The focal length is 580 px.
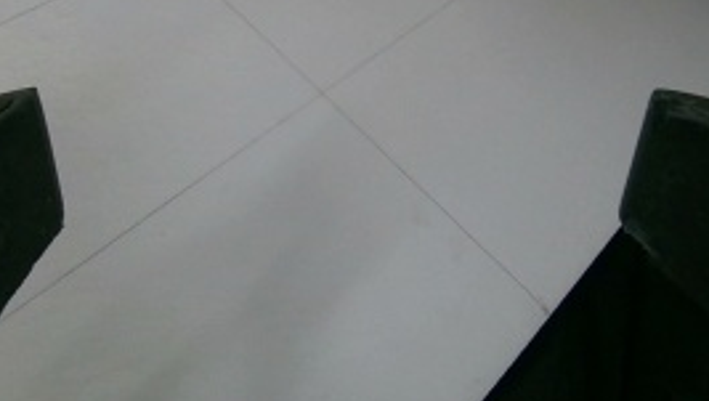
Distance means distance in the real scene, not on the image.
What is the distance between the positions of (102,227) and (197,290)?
0.116 ft

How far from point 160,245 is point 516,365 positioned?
0.377 feet

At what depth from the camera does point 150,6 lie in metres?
0.21

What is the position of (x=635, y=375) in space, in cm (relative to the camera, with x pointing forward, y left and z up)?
(20.5, -9.3, -5.8)

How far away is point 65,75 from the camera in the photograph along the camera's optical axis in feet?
0.61

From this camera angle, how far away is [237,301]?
170mm

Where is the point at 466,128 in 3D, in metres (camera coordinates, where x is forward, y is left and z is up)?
(0.220, -0.041, 0.027)

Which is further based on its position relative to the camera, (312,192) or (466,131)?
(466,131)

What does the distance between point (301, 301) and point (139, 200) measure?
60mm

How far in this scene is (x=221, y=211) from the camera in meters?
0.18

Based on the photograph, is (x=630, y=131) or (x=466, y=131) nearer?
(x=466, y=131)

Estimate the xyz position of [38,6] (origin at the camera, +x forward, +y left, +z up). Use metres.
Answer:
(0.197, 0.116, 0.071)

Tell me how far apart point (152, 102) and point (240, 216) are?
0.05 metres

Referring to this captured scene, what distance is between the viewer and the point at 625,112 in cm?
24.3

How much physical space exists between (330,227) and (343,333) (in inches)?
1.35

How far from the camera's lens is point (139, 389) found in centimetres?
15.3

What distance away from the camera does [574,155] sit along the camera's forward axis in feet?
0.75

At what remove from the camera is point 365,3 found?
235 millimetres

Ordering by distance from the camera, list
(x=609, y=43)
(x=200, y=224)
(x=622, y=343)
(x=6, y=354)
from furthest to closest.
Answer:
(x=609, y=43) > (x=622, y=343) > (x=200, y=224) > (x=6, y=354)

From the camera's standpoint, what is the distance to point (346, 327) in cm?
17.6

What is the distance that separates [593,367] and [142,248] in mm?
149

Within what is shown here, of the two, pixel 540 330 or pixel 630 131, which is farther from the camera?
pixel 630 131

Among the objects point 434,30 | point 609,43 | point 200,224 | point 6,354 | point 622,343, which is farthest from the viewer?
point 609,43
